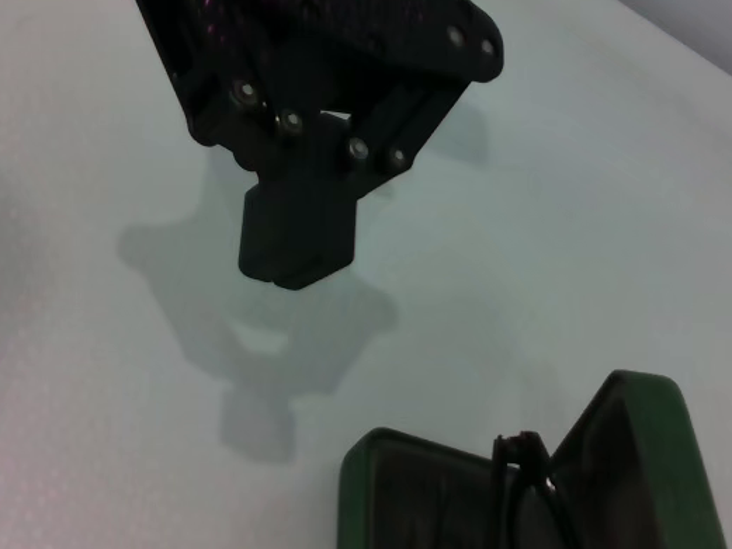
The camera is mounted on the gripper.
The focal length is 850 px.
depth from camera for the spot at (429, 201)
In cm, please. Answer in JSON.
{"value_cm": 38.1}
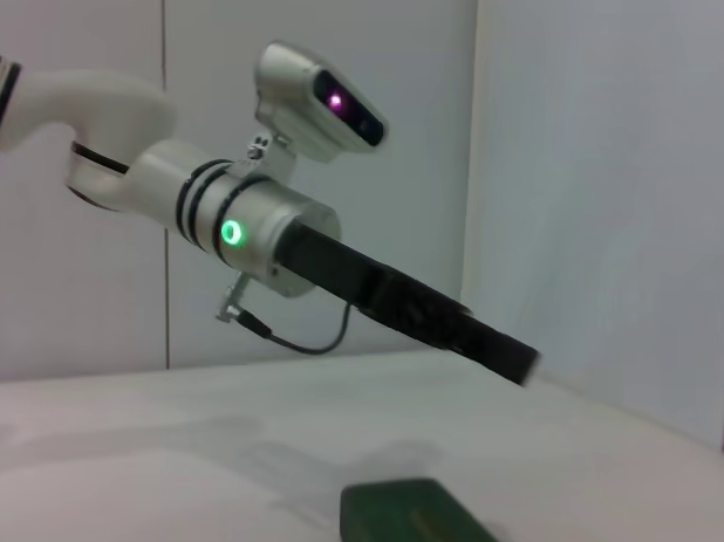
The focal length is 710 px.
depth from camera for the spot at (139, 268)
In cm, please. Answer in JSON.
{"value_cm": 76.4}
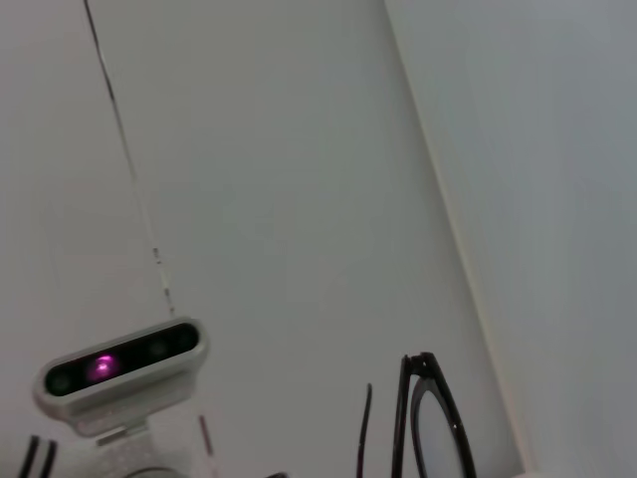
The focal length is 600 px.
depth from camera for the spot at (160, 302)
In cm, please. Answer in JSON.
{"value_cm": 68.1}
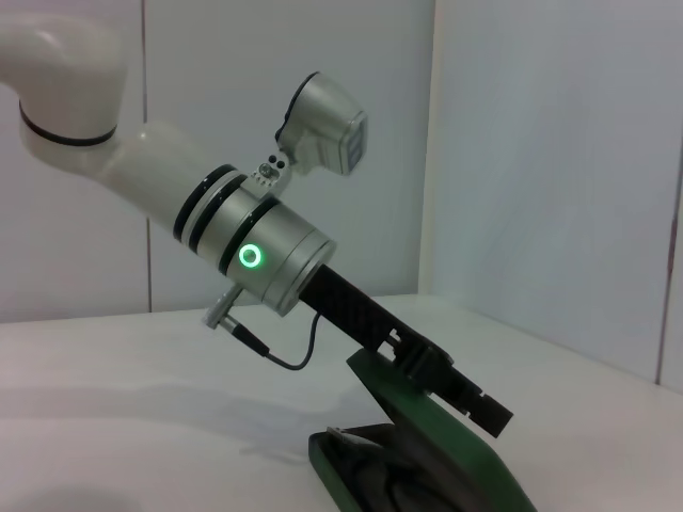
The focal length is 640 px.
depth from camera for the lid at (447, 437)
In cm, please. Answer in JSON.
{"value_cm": 35.6}
